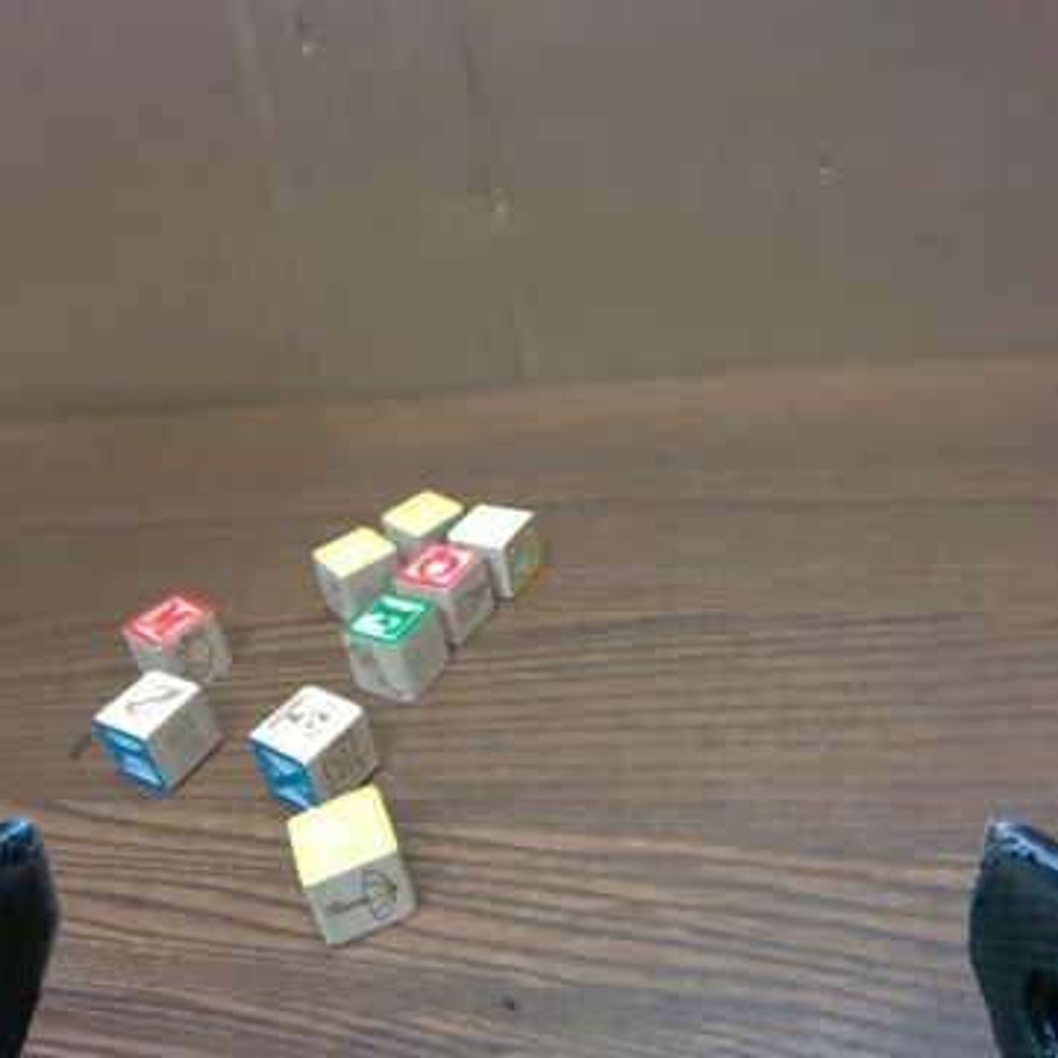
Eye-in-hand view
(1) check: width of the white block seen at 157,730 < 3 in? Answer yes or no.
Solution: yes
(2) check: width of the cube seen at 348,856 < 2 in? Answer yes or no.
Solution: yes
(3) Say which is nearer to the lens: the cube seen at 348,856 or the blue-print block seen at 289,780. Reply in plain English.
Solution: In the depth comparison of the cube seen at 348,856 and the blue-print block seen at 289,780, the closer one is the cube.
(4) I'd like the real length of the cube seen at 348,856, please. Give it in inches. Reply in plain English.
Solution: The maximum extent of the cube seen at 348,856 is roughly 1.6 in.
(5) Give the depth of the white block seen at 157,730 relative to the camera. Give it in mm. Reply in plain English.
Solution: The depth of the white block seen at 157,730 is 353 mm.
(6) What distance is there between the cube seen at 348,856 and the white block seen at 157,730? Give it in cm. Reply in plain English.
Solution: The segment joining the cube seen at 348,856 and the white block seen at 157,730 has a length of 10.9 cm.
